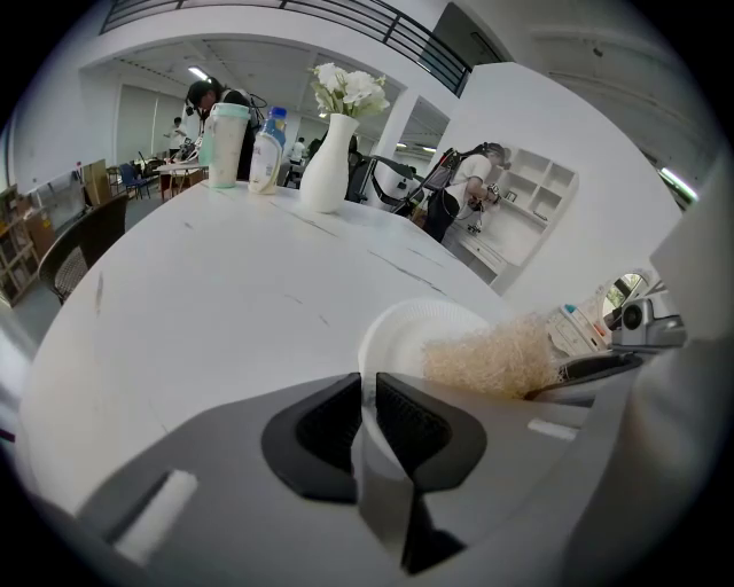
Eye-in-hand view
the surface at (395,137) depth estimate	2.183 metres
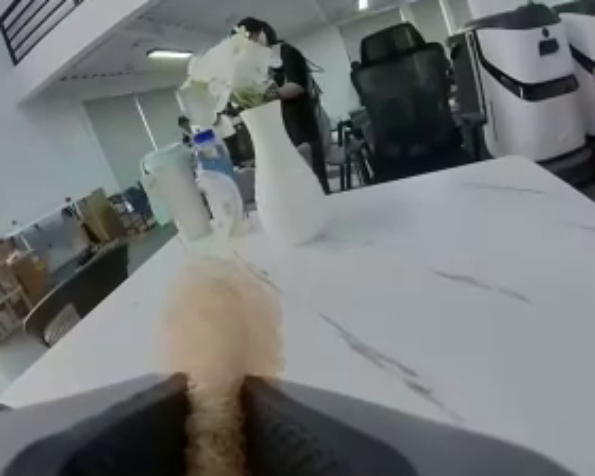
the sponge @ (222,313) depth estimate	0.100 metres
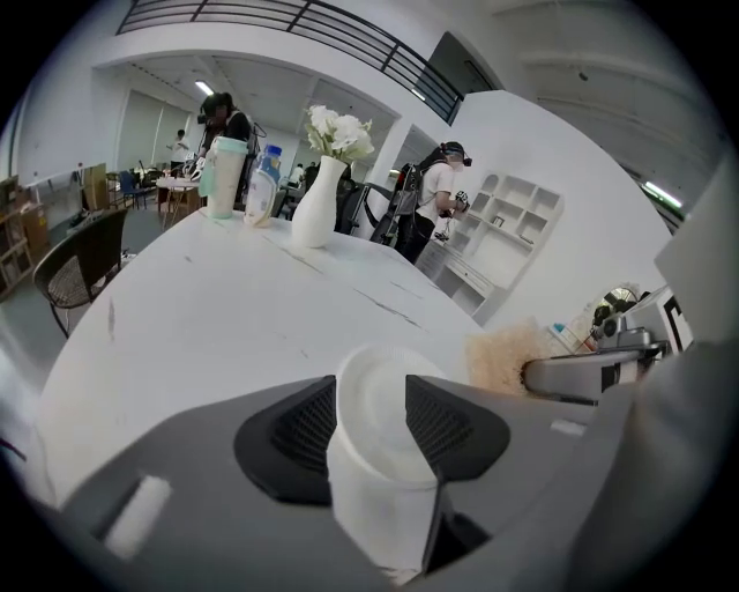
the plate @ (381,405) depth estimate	0.151 metres
